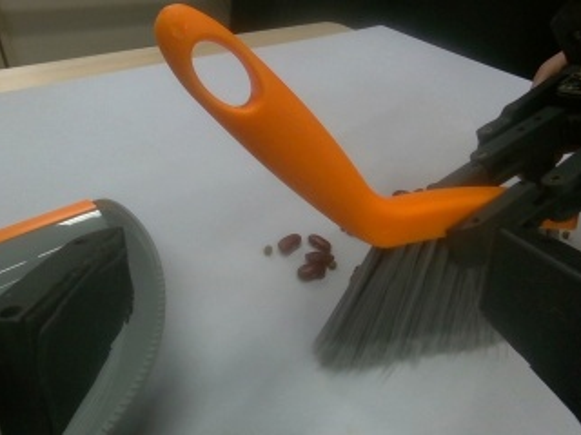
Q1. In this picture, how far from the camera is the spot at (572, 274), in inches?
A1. About 2.6 inches.

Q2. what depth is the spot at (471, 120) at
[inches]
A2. About 16.3 inches.

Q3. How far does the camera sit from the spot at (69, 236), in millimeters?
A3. About 206 millimeters.

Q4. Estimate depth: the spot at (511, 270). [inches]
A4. About 3.2 inches.

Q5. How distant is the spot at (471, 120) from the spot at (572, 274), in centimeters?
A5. About 39.1 centimeters.

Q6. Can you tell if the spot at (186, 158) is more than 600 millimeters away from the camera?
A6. Nope.

